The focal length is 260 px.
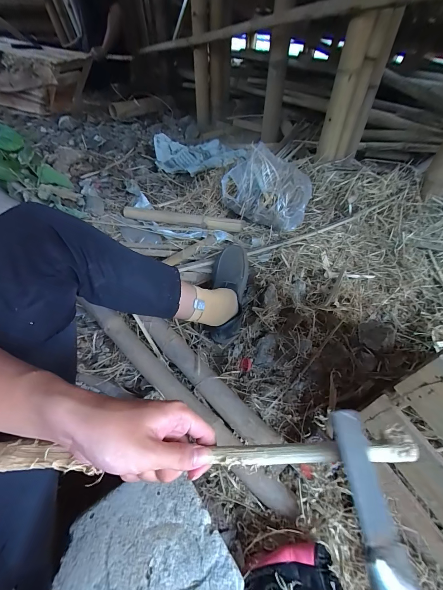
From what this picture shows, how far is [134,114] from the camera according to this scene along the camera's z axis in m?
1.746

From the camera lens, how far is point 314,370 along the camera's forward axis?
0.625 metres

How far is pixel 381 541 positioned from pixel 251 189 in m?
0.885

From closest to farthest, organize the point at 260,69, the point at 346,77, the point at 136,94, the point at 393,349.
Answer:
the point at 393,349 < the point at 346,77 < the point at 136,94 < the point at 260,69

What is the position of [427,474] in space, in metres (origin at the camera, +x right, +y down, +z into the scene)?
(0.270, 0.234, 0.340)

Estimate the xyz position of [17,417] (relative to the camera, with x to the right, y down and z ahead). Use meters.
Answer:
(-0.181, 0.109, 0.231)

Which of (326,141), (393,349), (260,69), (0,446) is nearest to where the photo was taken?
(0,446)

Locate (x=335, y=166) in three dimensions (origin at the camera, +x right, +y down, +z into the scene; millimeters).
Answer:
(483, -544, 1101)

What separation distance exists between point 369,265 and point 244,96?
1595 millimetres

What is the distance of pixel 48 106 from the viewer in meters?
1.548

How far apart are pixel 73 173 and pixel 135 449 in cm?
135.4

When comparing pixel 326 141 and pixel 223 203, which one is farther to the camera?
pixel 326 141

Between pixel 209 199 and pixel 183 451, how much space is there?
2.931 ft

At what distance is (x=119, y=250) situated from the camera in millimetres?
488

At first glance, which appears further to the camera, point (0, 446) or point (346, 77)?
point (346, 77)

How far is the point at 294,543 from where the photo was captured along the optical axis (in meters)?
0.376

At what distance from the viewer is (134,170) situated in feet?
4.178

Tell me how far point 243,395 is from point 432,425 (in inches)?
13.14

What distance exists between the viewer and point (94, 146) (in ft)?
4.586

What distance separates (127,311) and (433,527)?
591mm

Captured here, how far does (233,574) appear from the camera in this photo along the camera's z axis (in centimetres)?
33.3

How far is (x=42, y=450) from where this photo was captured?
0.253m

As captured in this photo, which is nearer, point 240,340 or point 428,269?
point 240,340
